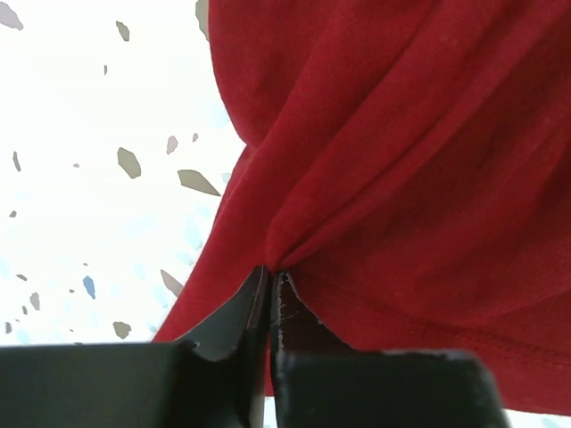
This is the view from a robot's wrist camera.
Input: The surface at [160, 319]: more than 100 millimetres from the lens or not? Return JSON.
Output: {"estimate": true}
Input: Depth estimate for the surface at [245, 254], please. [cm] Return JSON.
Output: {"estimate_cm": 16}
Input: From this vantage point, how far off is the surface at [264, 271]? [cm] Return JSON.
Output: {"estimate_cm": 14}
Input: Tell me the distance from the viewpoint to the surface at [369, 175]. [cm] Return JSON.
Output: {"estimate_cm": 13}
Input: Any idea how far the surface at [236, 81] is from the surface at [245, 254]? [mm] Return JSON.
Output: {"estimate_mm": 74}
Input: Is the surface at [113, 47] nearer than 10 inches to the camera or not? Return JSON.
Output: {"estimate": true}
